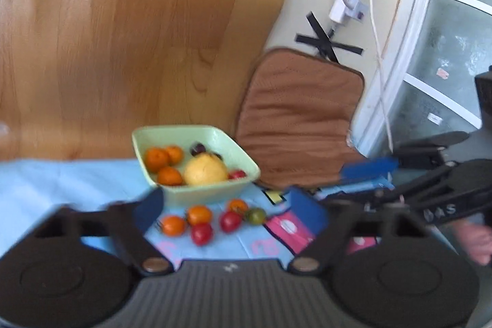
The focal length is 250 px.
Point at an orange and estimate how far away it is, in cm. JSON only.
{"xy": [157, 157], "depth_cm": 38.4}
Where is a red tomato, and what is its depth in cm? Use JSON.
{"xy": [200, 232], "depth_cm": 28.5}
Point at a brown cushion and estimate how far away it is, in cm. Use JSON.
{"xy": [300, 100], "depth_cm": 53.7}
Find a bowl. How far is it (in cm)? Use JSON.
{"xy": [183, 136], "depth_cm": 46.1}
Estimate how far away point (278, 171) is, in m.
0.463
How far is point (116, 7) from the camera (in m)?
0.306
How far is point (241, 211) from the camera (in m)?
0.335
